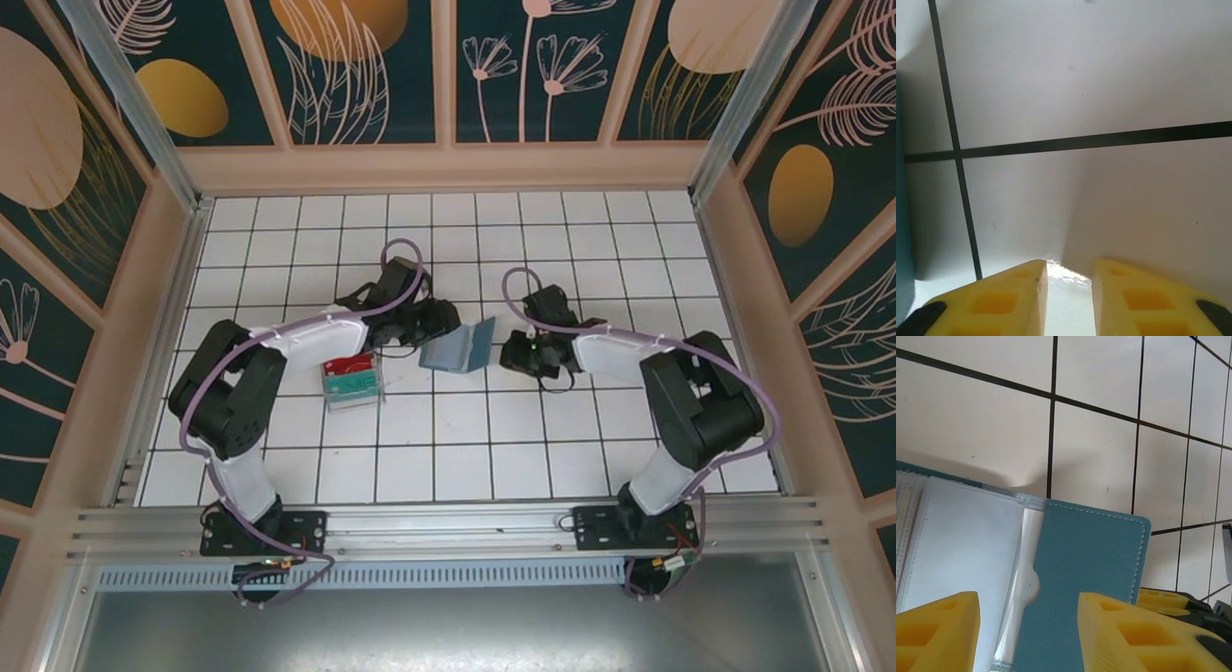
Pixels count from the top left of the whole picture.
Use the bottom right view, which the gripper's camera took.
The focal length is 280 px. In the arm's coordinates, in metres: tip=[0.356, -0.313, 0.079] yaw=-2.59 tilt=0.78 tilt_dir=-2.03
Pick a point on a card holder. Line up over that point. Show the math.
Card holder: at (1090, 572)
Going straight down, the gripper lands at: (955, 567)
Error right in the image ~ 0.060 m
Error up in the image ~ -0.008 m
Image right, in the arm's axes = (cos(yaw), sin(yaw)) = (cos(-2.59), sin(-2.59)) = (-0.852, -0.524)
Image up, in the arm's axes = (-sin(yaw), cos(yaw)) = (0.524, -0.852)
Move = error right * image right + error up * image up = 0.060 * (-0.852, -0.524) + (-0.008) * (0.524, -0.852) = (-0.055, -0.025) m
Goal = tip + move = (0.356, -0.313) + (-0.055, -0.025) = (0.301, -0.338) m
Length of the move = sqrt((-0.055)**2 + (-0.025)**2) = 0.060 m
Already lined up (within 0.02 m)? 0.060 >= 0.02, so no
